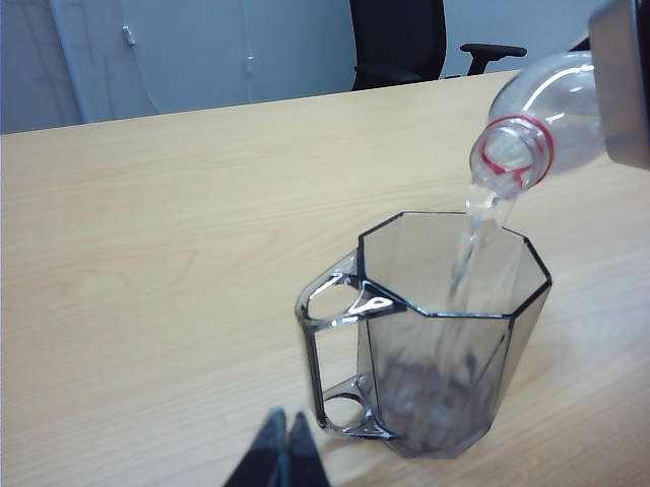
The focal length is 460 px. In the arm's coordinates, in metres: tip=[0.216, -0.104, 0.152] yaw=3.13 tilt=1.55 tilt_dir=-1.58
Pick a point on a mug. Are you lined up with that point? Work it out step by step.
Mug: at (447, 335)
Going straight down, the gripper lands: below the picture
Gap right in the picture ≈ 0.049 m
Gap up in the picture ≈ 0.070 m
Picture right, in the arm's axes = (cos(yaw), sin(yaw)) = (cos(3.13), sin(3.13)) = (-1.000, 0.012)
Picture up, in the arm's axes = (-sin(yaw), cos(yaw)) = (-0.012, -1.000)
Move = gap right × picture right + gap up × picture up = 0.049 × (-1.000, 0.012) + 0.070 × (-0.012, -1.000) = (-0.050, -0.069) m
Target = tip + move = (0.216, -0.104) + (-0.050, -0.069) = (0.166, -0.173) m
Length of the move = √((-0.050)² + (-0.069)²) = 0.085 m
Lined up (within 0.02 m)? 0.085 ≥ 0.02, so no
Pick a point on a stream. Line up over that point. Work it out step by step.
Stream: at (467, 254)
Going straight down, the gripper lands: below the picture
Gap right in the picture ≈ 0.072 m
Gap up in the picture ≈ 0.133 m
Picture right, in the arm's axes = (cos(yaw), sin(yaw)) = (cos(3.13), sin(3.13)) = (-1.000, 0.012)
Picture up, in the arm's axes = (-sin(yaw), cos(yaw)) = (-0.012, -1.000)
Move = gap right × picture right + gap up × picture up = 0.072 × (-1.000, 0.012) + 0.133 × (-0.012, -1.000) = (-0.074, -0.132) m
Target = tip + move = (0.216, -0.104) + (-0.074, -0.132) = (0.142, -0.236) m
Length of the move = √((-0.074)² + (-0.132)²) = 0.151 m
Lined up before the move (within 0.02 m)? 0.151 ≥ 0.02, so no
